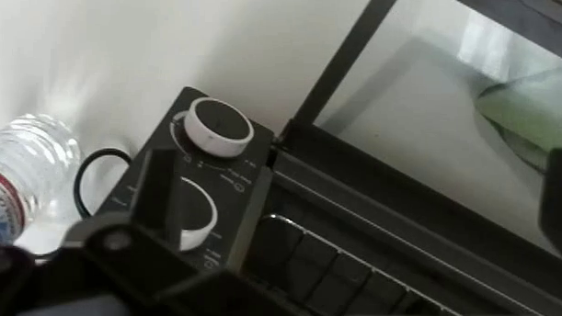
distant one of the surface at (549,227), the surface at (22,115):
the surface at (22,115)
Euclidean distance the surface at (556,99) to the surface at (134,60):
0.285 m
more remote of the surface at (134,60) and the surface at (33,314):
the surface at (134,60)
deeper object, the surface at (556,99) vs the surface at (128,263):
the surface at (556,99)
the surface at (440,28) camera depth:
0.403 m
